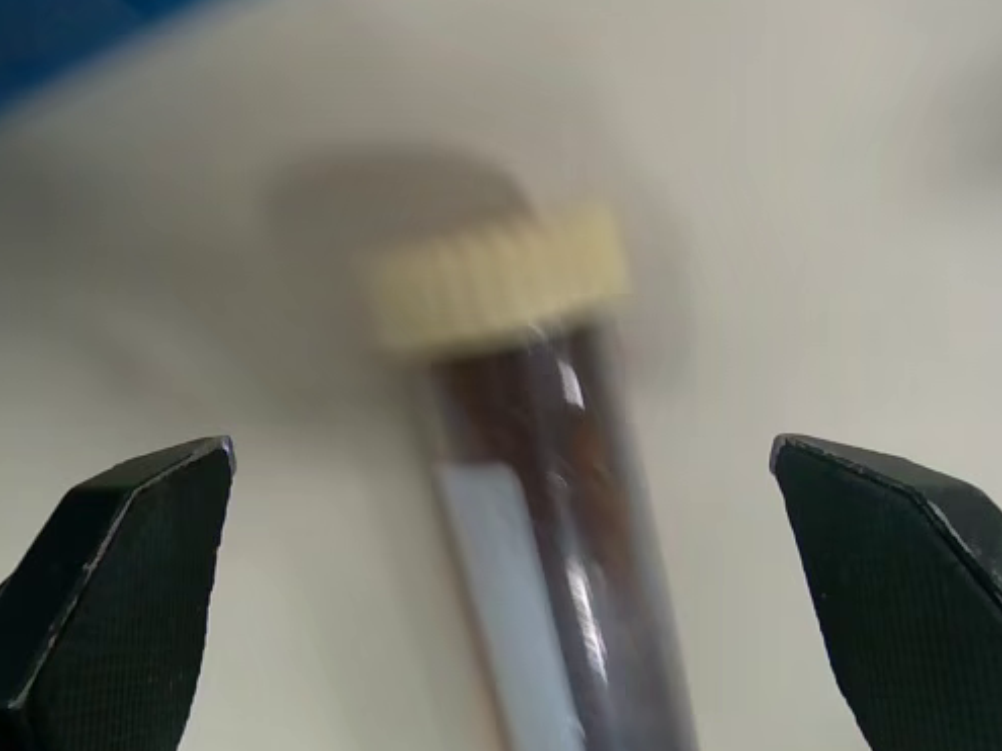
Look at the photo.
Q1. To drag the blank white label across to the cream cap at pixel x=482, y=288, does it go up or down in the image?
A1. up

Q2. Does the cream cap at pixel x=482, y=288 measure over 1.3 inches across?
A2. no

